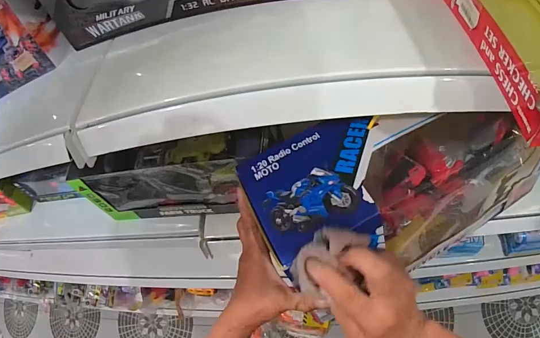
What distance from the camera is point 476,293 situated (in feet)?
3.27

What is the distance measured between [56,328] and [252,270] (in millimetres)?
1672

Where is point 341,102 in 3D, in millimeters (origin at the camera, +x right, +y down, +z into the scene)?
(52, -50, 252)

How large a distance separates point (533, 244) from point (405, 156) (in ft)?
1.87

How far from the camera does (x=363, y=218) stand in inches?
11.74

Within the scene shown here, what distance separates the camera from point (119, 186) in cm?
61.0

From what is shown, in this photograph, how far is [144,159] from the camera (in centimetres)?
57.6

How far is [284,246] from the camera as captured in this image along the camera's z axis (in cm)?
30.6

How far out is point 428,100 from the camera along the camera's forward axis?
0.24 m

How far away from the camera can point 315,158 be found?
13.84 inches

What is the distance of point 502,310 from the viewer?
1.03m

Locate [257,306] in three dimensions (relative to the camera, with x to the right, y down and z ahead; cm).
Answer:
(-1.6, 14.5, 35.3)

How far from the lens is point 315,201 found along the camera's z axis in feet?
1.05

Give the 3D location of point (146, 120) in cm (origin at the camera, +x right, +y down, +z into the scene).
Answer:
(-10.8, -4.4, 29.2)
